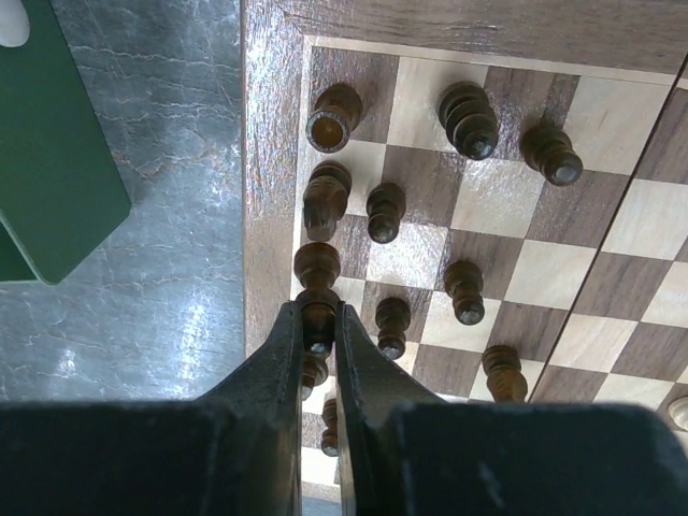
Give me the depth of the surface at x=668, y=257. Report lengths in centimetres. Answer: 18.3 cm
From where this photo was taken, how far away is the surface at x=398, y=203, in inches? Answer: 6.9 in
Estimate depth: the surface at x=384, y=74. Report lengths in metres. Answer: 0.159 m
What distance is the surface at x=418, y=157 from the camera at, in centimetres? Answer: 17.3 cm
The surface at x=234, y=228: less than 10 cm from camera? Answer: no
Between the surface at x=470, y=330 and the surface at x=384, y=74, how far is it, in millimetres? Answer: 117 mm
